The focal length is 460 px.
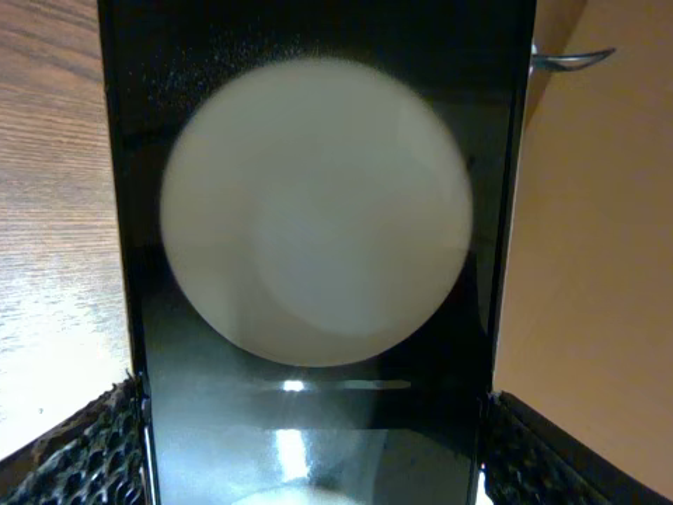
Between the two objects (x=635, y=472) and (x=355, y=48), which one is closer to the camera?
(x=355, y=48)

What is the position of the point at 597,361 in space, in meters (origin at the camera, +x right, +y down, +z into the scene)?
(0.442, 0.184, 0.780)

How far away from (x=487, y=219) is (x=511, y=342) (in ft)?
2.780

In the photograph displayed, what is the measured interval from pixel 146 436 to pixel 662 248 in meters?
0.842

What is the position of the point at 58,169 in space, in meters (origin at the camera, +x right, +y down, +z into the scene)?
(-0.128, -0.038, 0.203)

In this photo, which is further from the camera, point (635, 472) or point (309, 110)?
point (635, 472)

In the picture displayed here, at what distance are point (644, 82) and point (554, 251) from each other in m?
0.303

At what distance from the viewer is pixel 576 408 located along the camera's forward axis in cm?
80.3

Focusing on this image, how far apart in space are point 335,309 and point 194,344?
3.0 centimetres

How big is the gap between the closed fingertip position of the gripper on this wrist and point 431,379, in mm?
25

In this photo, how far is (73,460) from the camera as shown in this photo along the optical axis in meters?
0.065

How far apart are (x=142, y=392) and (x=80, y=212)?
0.546ft

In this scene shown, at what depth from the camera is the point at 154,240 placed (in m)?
0.085

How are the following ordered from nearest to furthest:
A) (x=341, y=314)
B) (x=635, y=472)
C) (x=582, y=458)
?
(x=582, y=458), (x=341, y=314), (x=635, y=472)

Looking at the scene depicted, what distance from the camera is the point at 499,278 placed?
91 mm

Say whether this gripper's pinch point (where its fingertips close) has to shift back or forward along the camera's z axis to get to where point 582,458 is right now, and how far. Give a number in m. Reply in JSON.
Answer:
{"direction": "back", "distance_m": 0.027}

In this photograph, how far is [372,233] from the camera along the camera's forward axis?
86 mm

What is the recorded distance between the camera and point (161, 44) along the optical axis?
0.077 meters

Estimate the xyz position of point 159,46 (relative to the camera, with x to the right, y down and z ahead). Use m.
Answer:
(-0.031, -0.035, 0.077)

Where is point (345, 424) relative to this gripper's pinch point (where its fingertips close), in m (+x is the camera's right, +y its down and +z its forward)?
(0.006, 0.003, 0.003)

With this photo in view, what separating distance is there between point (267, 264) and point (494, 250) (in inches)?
1.73

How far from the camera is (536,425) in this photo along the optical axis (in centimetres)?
7.9

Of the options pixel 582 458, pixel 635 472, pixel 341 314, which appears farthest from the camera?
pixel 635 472

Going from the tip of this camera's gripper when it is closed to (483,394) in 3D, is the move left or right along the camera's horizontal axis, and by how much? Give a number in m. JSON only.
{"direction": "right", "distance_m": 0.035}

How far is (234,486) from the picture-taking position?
0.101 m

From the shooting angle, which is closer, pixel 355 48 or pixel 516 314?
pixel 355 48

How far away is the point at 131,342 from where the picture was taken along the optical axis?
0.092 m
